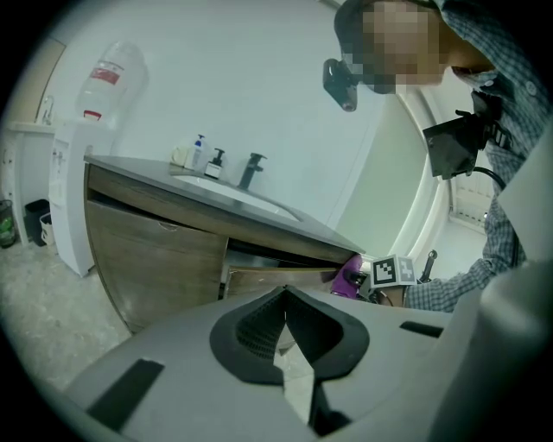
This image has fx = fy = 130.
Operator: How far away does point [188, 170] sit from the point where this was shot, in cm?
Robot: Around 51.5 cm.
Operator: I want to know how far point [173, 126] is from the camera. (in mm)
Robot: 470 mm from the camera.
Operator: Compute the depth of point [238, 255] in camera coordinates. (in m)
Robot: That's 0.302 m.
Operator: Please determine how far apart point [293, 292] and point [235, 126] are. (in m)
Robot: About 0.761 m.
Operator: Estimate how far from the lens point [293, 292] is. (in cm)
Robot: Maybe 9.5 cm.
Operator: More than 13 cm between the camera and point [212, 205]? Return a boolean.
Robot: true
